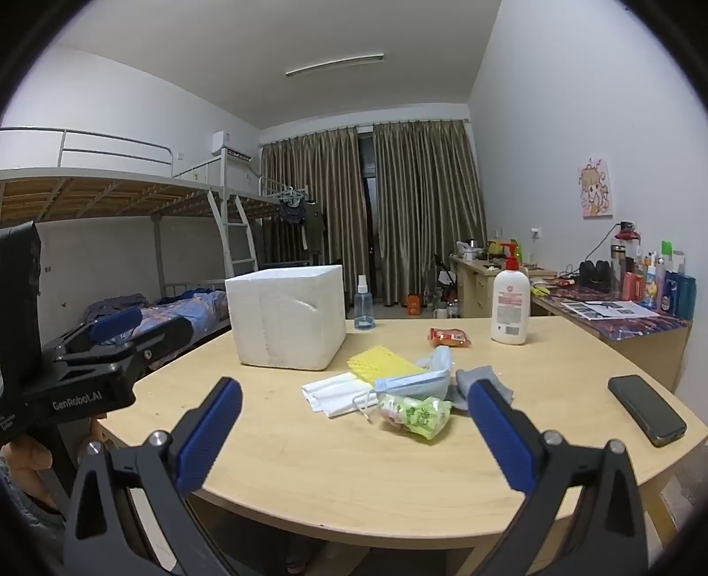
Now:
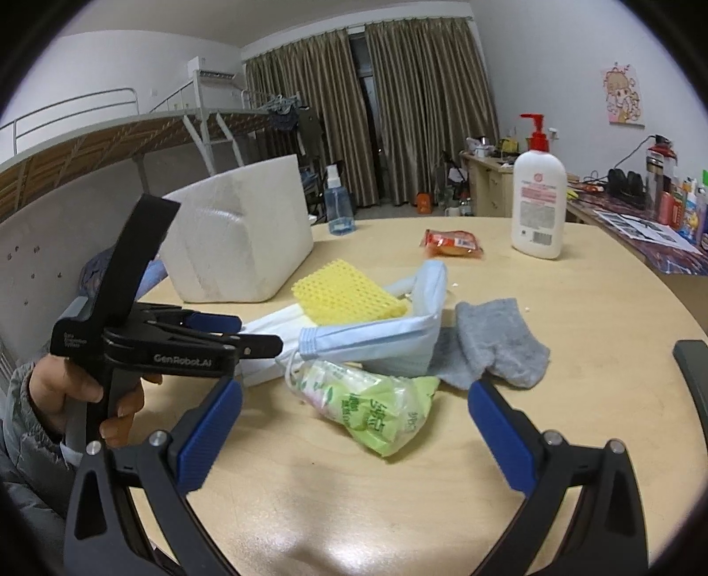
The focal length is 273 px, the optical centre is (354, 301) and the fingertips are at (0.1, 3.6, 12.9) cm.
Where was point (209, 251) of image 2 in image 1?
[286, 328]
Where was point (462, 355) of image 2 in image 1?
[461, 396]
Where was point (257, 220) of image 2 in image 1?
[325, 312]
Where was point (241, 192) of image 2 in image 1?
[320, 291]
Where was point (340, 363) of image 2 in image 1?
[399, 395]
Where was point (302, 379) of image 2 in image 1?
[380, 402]
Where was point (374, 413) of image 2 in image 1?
[423, 414]
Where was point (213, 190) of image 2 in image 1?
[300, 286]
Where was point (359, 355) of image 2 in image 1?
[410, 391]
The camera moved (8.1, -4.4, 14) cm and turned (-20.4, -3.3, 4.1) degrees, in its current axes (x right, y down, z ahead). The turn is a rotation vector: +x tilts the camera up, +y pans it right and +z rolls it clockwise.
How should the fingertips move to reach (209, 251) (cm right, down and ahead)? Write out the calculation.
In image 1: (286, 328)
Lens distortion: too large to triangulate
Depth ≈ 28.6 cm
Right of the camera ≈ -17.1 cm
Down from the camera ≈ -6.0 cm
From the fingertips = (right, down, depth) − fingertips = (-17.1, -6.0, 28.6) − (0.1, 3.6, 12.9) = (-17.2, -9.6, 15.7) cm
Is that point where the fingertips would close? no
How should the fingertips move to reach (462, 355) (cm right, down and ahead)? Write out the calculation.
In image 1: (461, 396)
Lens distortion: too large to triangulate
Depth ≈ 18.9 cm
Right of the camera ≈ 8.1 cm
Down from the camera ≈ 4.0 cm
From the fingertips = (right, down, depth) − fingertips = (8.1, 4.0, 18.9) − (0.1, 3.6, 12.9) = (8.0, 0.4, 6.0) cm
Is that point where the fingertips would close? no
